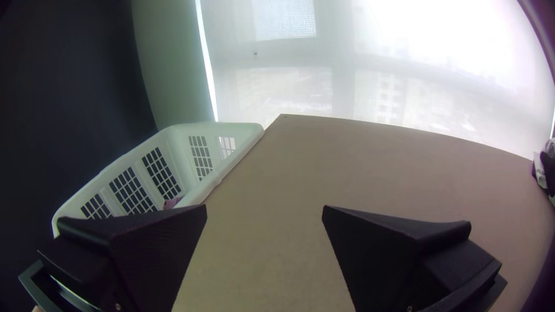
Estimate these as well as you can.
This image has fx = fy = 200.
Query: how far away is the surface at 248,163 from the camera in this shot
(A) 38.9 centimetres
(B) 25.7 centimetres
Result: A
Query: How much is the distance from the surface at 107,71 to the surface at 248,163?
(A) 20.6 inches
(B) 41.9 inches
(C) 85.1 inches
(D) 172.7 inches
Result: B
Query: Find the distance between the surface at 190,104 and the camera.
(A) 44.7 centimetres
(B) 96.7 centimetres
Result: B
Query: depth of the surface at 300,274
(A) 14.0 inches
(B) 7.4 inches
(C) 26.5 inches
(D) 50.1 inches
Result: B
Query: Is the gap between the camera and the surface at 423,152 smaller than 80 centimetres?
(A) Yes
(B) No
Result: A
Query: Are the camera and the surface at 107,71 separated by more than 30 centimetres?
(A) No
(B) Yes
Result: B
